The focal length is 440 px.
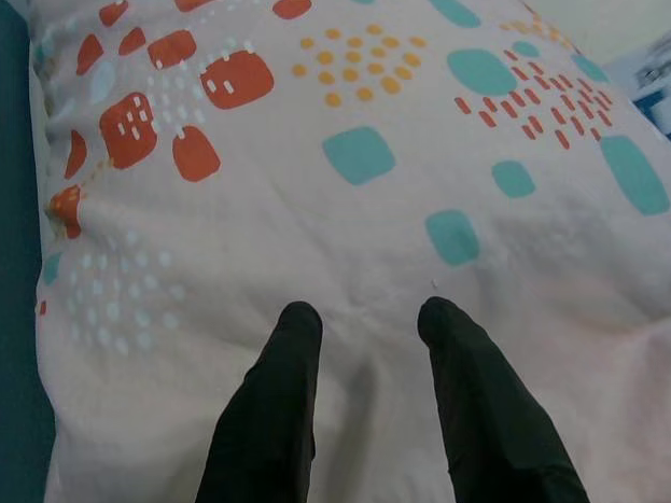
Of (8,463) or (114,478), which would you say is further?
(8,463)

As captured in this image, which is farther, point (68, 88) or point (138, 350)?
point (68, 88)

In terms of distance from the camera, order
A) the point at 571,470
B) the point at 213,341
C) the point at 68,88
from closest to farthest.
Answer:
the point at 571,470, the point at 213,341, the point at 68,88

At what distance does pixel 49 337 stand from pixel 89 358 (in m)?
0.035

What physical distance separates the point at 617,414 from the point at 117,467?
0.673 feet

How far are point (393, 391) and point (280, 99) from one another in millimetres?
134

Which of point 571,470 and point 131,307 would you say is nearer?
point 571,470

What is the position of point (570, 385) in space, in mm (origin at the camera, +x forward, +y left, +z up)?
(179, -96, -55)

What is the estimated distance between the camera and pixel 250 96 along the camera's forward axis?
199 millimetres

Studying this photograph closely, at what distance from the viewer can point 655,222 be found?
0.573 feet

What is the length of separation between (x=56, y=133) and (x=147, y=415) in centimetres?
19.6

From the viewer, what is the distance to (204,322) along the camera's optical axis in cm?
17.4

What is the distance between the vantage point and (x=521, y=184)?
0.554 feet

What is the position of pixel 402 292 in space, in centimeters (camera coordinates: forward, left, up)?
(16.9, -2.5, -1.6)

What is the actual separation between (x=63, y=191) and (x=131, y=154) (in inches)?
2.08

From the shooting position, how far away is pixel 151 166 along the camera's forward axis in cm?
20.0

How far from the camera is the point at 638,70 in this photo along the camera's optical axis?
1.031 feet

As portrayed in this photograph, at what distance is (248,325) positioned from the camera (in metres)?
0.173

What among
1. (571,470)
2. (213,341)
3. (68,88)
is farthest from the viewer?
(68,88)

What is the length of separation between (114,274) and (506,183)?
16.2cm

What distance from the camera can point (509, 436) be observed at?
6.3 centimetres

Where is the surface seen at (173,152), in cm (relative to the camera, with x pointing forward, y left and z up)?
(19.8, 7.3, 4.5)

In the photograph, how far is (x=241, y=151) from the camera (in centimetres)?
18.8
